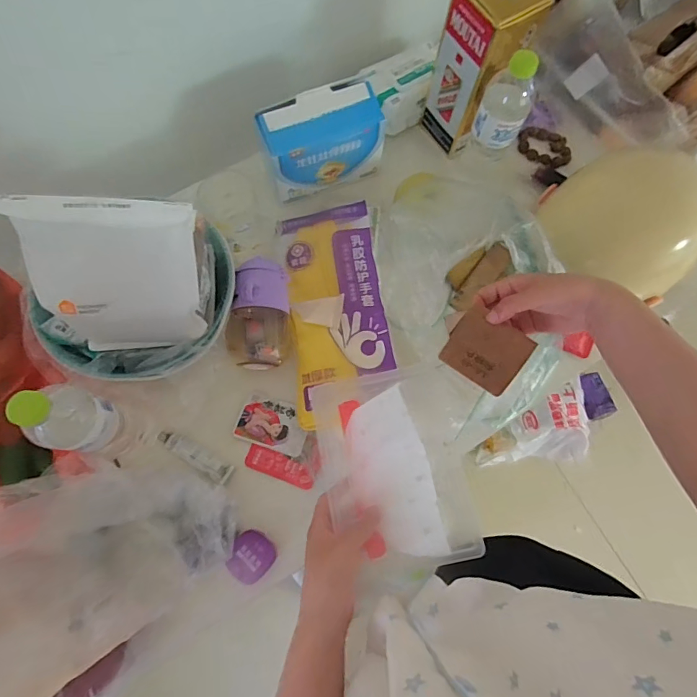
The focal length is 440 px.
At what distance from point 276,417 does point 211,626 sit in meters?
0.902

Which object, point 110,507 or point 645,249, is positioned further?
point 645,249

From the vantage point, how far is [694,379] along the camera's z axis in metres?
0.348

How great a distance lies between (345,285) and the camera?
2.047ft

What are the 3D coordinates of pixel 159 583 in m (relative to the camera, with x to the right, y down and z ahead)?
(-0.227, 0.283, 0.532)

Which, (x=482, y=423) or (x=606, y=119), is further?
(x=606, y=119)

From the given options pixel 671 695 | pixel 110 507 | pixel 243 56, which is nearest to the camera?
pixel 671 695

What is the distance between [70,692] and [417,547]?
0.380 m

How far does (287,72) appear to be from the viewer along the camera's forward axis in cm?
73.7

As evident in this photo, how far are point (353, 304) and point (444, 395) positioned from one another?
179mm

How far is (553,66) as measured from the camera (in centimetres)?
73.3

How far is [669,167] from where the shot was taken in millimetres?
585

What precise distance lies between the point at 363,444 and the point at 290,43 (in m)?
0.654

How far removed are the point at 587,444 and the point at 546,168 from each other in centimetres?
80.9

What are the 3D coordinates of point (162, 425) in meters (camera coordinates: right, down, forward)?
(-0.251, 0.103, 0.597)

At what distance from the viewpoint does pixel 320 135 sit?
615 mm

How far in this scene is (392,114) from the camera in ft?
2.306

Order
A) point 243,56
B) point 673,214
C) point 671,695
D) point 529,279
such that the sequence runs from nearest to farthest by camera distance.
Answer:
1. point 671,695
2. point 529,279
3. point 673,214
4. point 243,56

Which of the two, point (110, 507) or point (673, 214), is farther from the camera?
point (673, 214)

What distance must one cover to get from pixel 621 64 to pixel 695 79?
0.416 feet

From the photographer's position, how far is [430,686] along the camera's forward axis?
10.71 inches

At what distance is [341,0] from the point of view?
0.697 meters

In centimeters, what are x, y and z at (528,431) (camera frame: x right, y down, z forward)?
(48.1, 22.2, 118.6)
